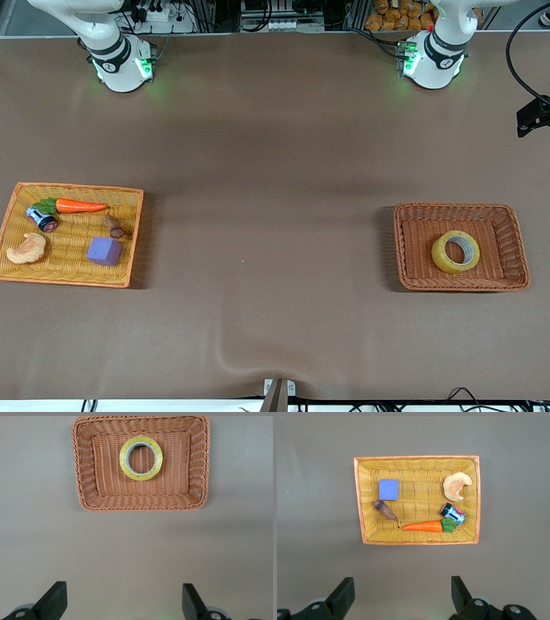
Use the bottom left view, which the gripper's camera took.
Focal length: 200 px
Operator: closer one? the spot at (12, 587) / the brown basket near (87, 461)
Reply in plain English.
Robot: The brown basket near (87, 461) is nearer the lens.
Operator: ok so the spot at (15, 553) and the spot at (168, 416), which one is further away from the camera in this shot
Reply in plain English.
Robot: The spot at (15, 553) lies farther out.
Operator: what is distance of the spot at (217, 416) to the camera
[centimetres] A rough figure will do. Reply in plain English.
Robot: Looks like 53 cm.
Operator: Checking: how far is the spot at (185, 473) from my camera right now (centimetres)? A rough figure will do. Reply in plain English.
Robot: 56 cm.
Operator: Give me the range from the camera to the spot at (217, 524). [centimetres] A rough figure will do. Reply in plain English.
Robot: Somewhere near 59 cm.
